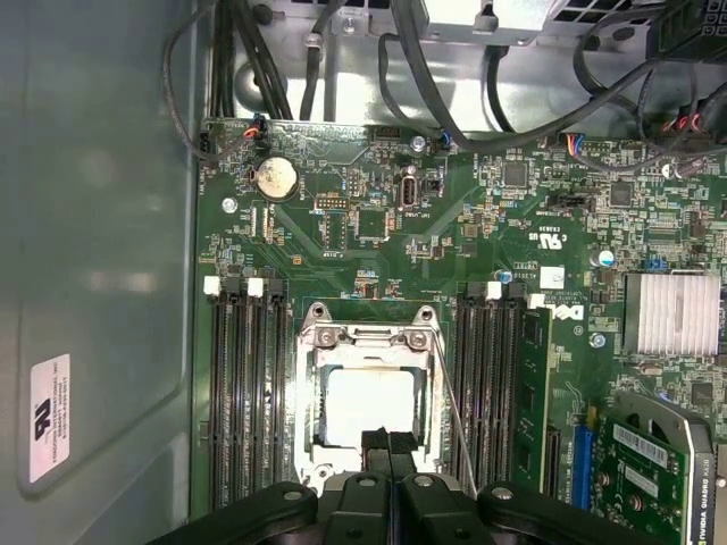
Prompt: distance from camera to the metal-framed socket (millimeters)? Leave out the unit.
Response: 231

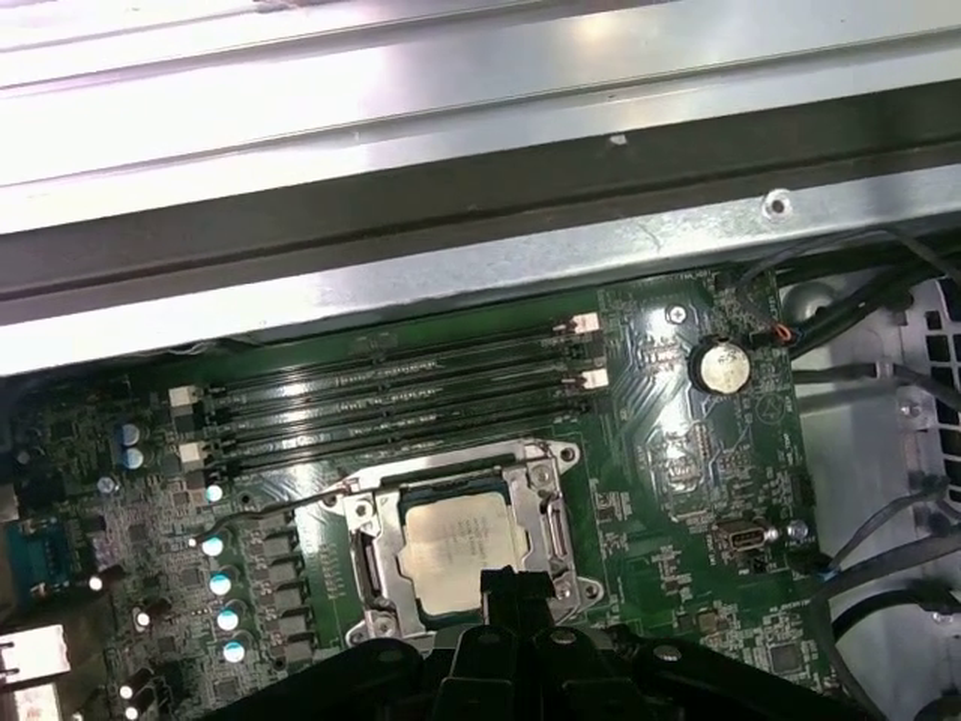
Prompt: distance from camera to the round silver battery (millimeters)? Leave out the unit.
Response: 235

